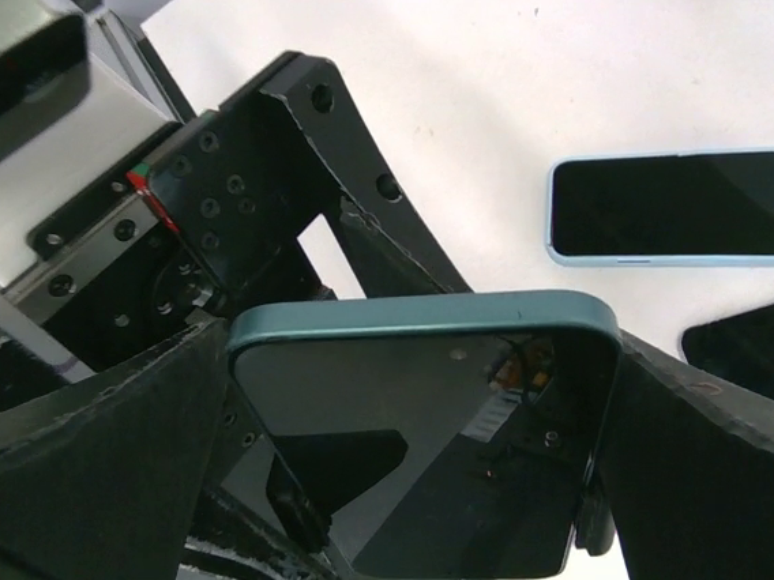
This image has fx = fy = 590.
depth at the teal-edged phone at pixel x=424, y=396: 0.13 meters
sideways offset of the light blue case at pixel x=585, y=260 from fingertips: 0.11 meters to the right
the light blue case at pixel x=585, y=260 forward separation from the jaw tips along the gripper's pointing direction: 0.16 meters
